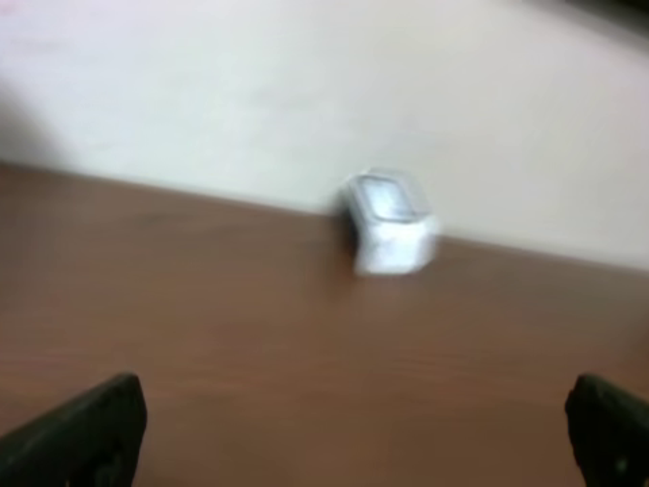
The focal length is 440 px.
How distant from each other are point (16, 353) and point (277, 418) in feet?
0.597

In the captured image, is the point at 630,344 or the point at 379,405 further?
the point at 630,344

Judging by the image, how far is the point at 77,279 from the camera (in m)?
0.388

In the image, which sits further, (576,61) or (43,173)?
(576,61)

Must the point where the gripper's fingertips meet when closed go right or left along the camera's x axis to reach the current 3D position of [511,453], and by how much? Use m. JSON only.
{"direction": "right", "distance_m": 0.143}

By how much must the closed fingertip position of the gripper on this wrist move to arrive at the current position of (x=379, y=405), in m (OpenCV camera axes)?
(0.039, 0.095, 0.253)

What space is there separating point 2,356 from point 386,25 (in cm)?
51.0

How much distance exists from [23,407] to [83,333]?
0.070 m

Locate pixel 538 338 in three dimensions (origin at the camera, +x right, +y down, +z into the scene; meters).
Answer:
(0.250, 0.111, 0.494)

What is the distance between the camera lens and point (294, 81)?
55.5cm

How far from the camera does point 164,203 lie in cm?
54.8

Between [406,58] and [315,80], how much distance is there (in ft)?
0.400

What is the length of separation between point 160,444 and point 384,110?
0.478 meters

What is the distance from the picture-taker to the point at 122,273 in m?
0.410

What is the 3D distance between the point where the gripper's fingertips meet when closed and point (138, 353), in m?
0.282

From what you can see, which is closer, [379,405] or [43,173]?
[379,405]

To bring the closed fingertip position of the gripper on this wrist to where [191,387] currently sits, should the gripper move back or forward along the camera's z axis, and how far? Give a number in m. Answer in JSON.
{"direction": "forward", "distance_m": 0.224}

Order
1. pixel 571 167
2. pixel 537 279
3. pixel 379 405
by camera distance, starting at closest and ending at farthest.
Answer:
1. pixel 379 405
2. pixel 537 279
3. pixel 571 167

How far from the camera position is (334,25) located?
529 mm

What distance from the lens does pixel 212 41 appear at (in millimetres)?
515

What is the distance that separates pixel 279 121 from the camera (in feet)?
1.891

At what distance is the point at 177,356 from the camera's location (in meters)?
0.341

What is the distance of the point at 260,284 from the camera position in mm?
450

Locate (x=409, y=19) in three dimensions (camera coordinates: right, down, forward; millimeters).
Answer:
(106, -279, 540)

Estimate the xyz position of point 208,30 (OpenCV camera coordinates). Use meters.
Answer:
(-0.131, -0.244, 0.509)

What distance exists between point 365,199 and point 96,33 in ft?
1.152

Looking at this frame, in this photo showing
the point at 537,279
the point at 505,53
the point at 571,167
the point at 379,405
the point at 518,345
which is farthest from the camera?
the point at 571,167
